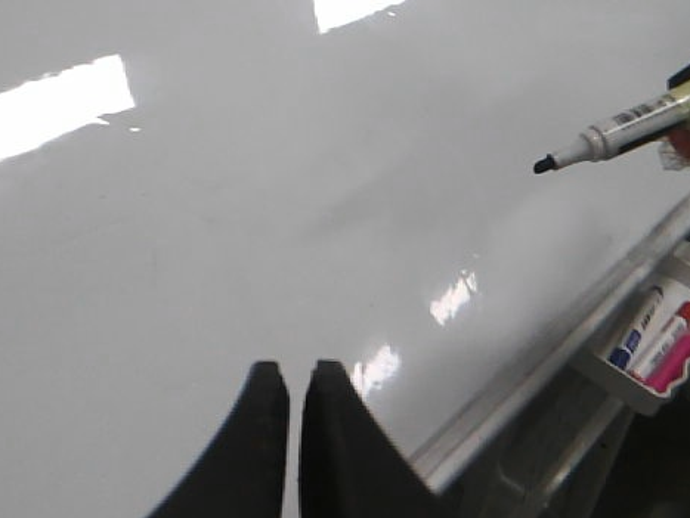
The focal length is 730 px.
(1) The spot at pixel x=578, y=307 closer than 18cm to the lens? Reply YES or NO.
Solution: NO
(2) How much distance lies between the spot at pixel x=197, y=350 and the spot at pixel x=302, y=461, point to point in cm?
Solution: 19.1
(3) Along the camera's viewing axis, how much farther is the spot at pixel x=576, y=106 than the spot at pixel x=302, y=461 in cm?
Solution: 40.0
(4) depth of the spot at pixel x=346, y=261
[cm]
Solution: 35.0
